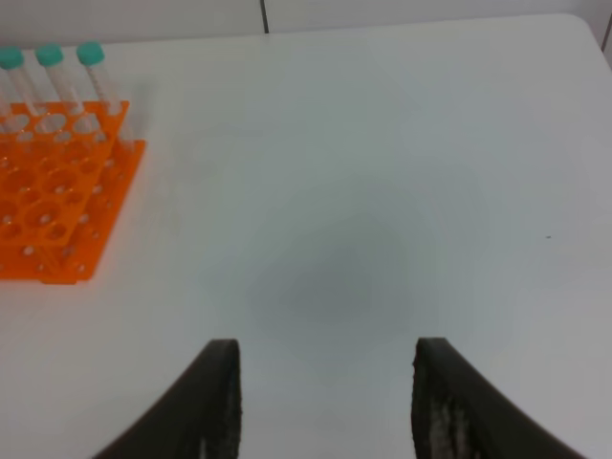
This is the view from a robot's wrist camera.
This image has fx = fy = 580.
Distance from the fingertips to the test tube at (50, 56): 17 inches.
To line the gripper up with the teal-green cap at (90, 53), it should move 6 inches left and 1 inch up.
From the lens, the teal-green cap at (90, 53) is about 18 inches away.
